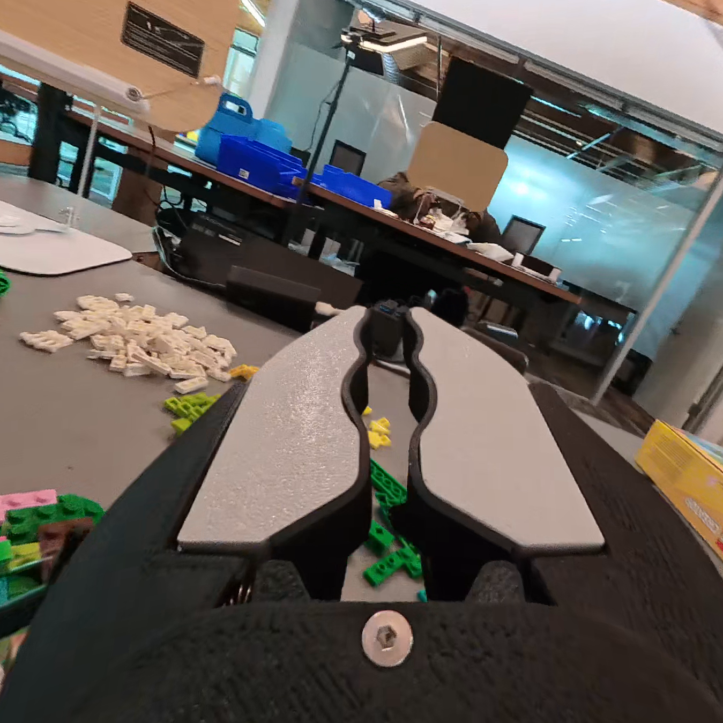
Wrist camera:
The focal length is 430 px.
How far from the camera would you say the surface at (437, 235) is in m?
1.64 meters
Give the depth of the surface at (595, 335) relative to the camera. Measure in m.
4.22 meters
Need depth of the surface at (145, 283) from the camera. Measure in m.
0.45 meters
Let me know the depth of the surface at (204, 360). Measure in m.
0.34 meters
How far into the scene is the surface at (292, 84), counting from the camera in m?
3.68 meters
